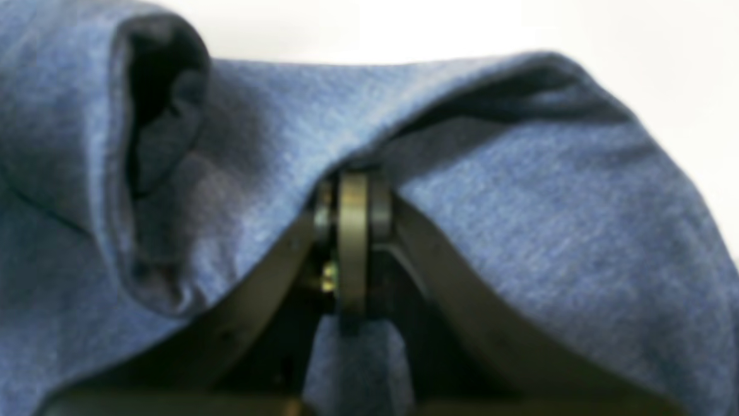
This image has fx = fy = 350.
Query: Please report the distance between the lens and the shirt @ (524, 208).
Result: 10.9cm.
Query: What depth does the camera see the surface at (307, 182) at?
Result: Roughly 10.2cm from the viewpoint.
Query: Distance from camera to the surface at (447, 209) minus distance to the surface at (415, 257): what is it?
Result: Close to 3.5cm.
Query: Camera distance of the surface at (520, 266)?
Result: Around 10.4cm.
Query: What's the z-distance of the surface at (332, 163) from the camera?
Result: Approximately 10.1cm.
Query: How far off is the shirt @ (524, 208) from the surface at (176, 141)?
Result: Estimated: 11.1cm.
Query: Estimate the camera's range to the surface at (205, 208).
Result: It's 10.6cm away.
